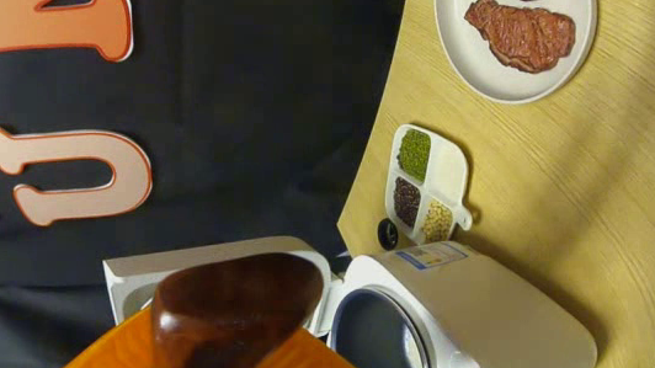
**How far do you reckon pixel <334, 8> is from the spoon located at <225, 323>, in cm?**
Around 60 cm

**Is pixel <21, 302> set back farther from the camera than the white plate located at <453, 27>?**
Yes

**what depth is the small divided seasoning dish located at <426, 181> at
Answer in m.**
Around 0.53 m

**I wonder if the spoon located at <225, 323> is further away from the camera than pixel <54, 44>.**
No

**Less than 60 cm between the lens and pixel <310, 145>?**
No

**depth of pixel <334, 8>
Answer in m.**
Around 0.57 m

